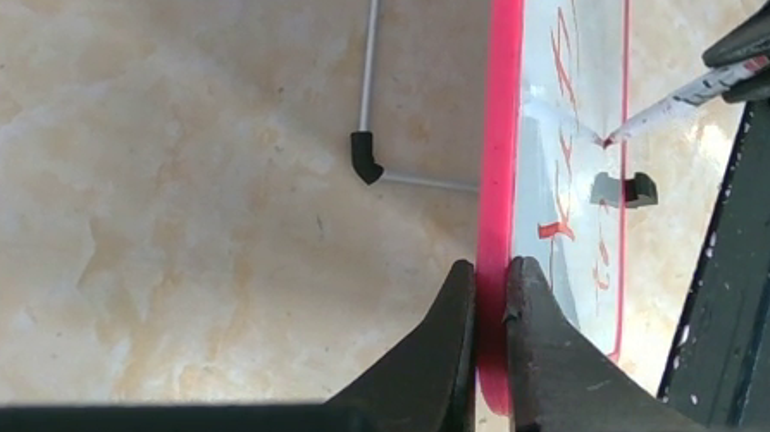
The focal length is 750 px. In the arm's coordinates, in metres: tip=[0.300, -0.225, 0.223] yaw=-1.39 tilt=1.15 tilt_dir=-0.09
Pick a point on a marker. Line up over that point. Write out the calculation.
Marker: pixel (719, 78)
Going straight down, the gripper lands at: (257, 309)
Gap right in the image ≈ 0.139 m
Gap up in the image ≈ 0.086 m
Image right, in the arm's axes = (cos(yaw), sin(yaw)) = (cos(-1.39), sin(-1.39)) = (0.180, -0.984)
Image up, in the arm's axes = (-sin(yaw), cos(yaw)) = (0.984, 0.180)
Move = gap right × image right + gap up × image up = 0.139 × (0.180, -0.984) + 0.086 × (0.984, 0.180) = (0.110, -0.121) m
Target = tip + move = (0.300, -0.225) + (0.110, -0.121) = (0.410, -0.346) m
Distance to move = √(0.110² + (-0.121)²) = 0.164 m
Lined up to begin with (within 0.02 m)? 0.164 ≥ 0.02, so no
